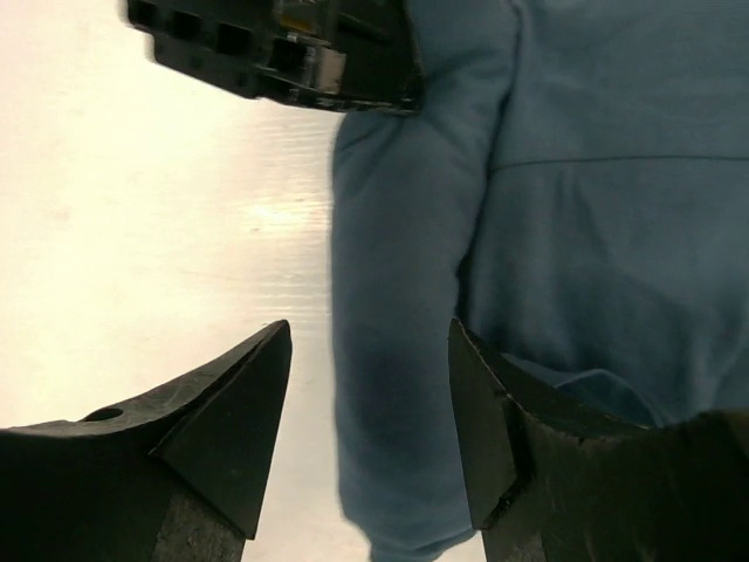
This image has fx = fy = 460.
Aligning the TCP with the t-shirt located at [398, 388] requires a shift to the right.
